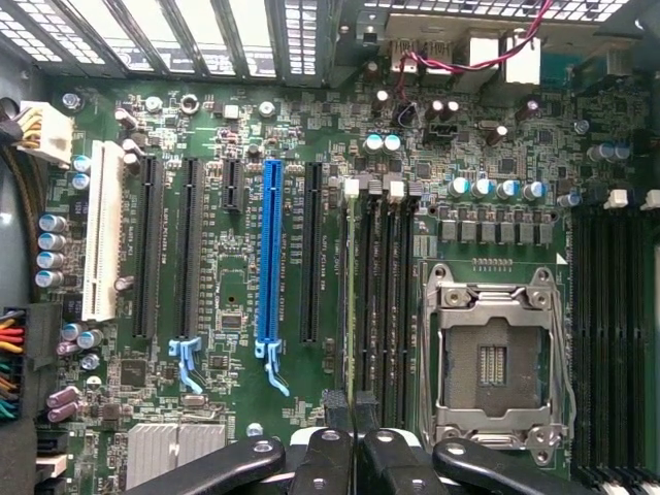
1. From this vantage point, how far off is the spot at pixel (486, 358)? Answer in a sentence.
The estimated depth of the spot at pixel (486, 358) from the camera is 8.2 in.
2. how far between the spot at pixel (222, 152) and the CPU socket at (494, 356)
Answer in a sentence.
The spot at pixel (222, 152) and the CPU socket at (494, 356) sit about 7.0 in from each other.
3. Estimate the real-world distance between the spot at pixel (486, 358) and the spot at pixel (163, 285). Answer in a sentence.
The straight-line distance between the spot at pixel (486, 358) and the spot at pixel (163, 285) is 6.7 in.
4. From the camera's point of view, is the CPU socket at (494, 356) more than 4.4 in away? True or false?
True
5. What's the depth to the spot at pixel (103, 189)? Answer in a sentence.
The spot at pixel (103, 189) sits 7.6 in from the camera.
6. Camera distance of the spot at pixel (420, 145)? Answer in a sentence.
The camera sees the spot at pixel (420, 145) at a depth of 8.5 in.
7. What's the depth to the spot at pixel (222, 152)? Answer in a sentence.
Along the camera's viewing axis, the spot at pixel (222, 152) is 8.3 in out.
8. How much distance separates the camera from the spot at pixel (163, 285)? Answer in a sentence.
From the viewpoint of this photo, the spot at pixel (163, 285) is 8.1 in away.
